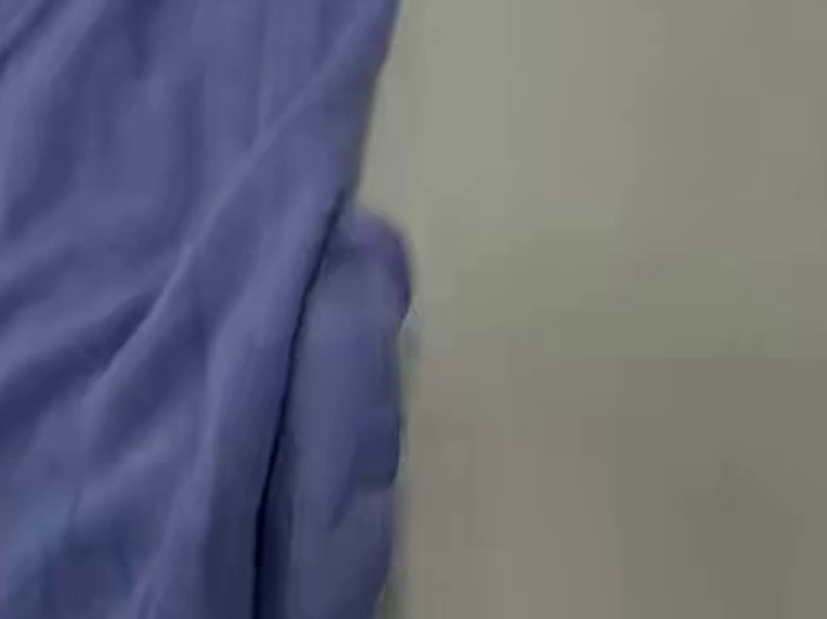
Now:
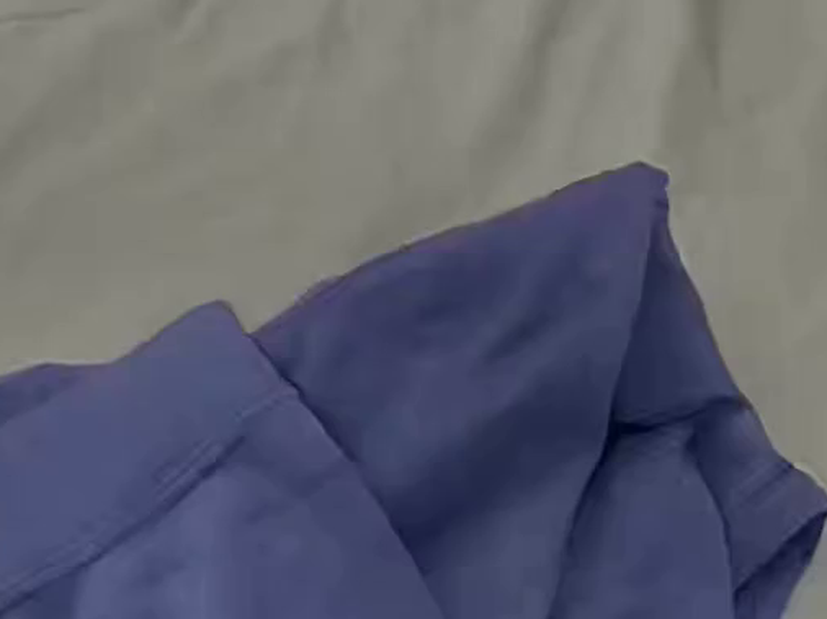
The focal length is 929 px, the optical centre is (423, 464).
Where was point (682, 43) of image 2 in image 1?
out of view
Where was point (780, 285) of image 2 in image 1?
out of view
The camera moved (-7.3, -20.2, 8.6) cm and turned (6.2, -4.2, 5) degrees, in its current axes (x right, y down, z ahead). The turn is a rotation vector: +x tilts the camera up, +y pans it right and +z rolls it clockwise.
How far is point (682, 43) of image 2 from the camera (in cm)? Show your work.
In image 1: out of view, so can't triangulate
Depth by eye ~ 29.9 cm
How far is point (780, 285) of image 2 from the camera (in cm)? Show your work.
In image 1: out of view, so can't triangulate
Depth by eye ~ 25.0 cm
